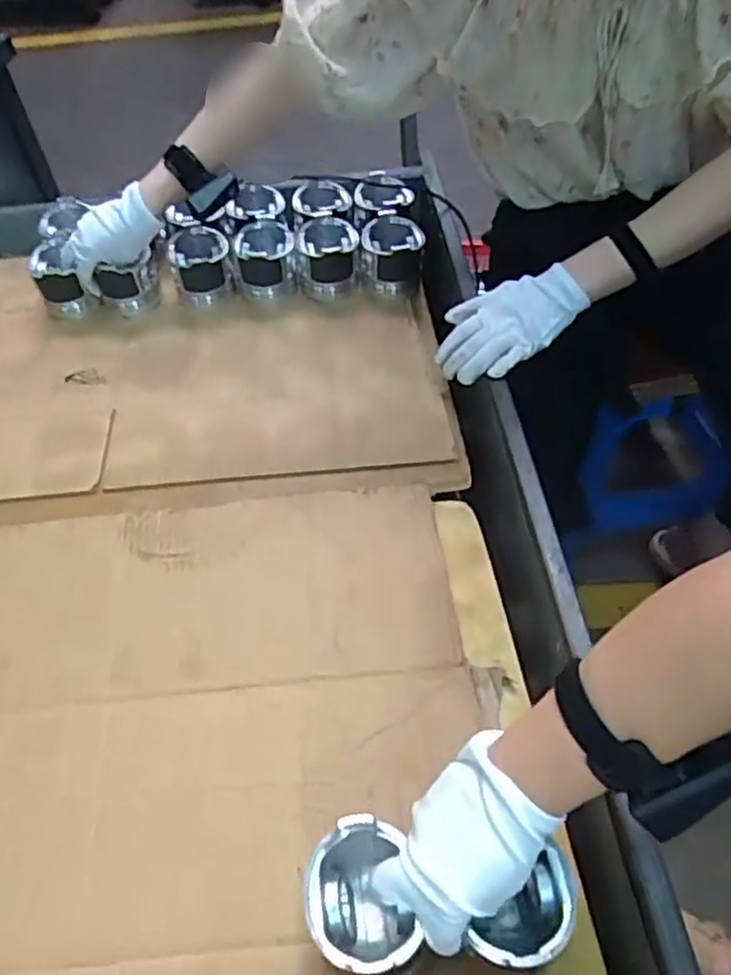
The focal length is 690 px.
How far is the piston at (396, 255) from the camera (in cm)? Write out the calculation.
Edge pixels: (392, 213), (392, 297)
True size ≈ 11.9 cm
Size in pixels = 297 - 213 = 84 px
Depth = focal length · true size / size in pixels = 690 · 11.9 / 84 = 97.8 cm
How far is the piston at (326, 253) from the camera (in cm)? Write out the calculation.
Edge pixels: (328, 215), (328, 301)
True size ≈ 12.2 cm
Size in pixels = 301 - 215 = 86 px
Depth = focal length · true size / size in pixels = 690 · 12.2 / 86 = 97.9 cm
